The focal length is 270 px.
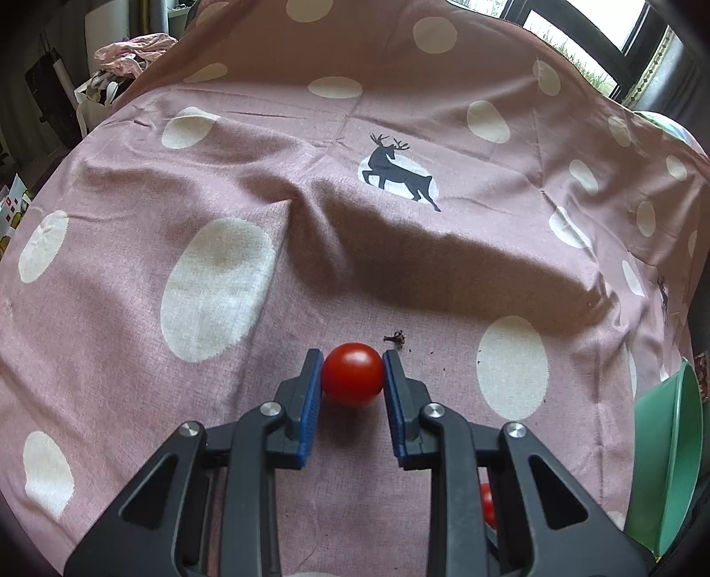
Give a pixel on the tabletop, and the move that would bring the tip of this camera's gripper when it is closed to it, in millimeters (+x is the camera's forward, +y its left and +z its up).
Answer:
(222, 275), offset (-20, 59, 41)

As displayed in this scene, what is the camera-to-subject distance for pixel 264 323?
109 mm

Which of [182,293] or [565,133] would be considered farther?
[565,133]

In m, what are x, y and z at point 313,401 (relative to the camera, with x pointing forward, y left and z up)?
(0.087, 0.015, -0.038)

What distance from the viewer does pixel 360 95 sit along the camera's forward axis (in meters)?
0.26

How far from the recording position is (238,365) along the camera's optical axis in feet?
0.30

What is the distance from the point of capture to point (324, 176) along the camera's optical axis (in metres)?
0.14

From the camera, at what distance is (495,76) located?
0.842 feet

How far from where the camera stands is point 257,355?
4.12 inches

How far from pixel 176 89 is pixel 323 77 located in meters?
0.19

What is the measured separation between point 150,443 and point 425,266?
0.526 feet

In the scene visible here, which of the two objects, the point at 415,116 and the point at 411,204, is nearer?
the point at 411,204

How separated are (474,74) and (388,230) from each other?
33.0cm

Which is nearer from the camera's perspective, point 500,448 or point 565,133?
point 500,448

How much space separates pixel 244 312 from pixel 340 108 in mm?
245

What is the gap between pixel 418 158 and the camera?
0.723 feet

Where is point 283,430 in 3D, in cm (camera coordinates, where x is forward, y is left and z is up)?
(7.2, 2.2, -4.2)

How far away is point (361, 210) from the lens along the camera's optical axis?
0.438ft
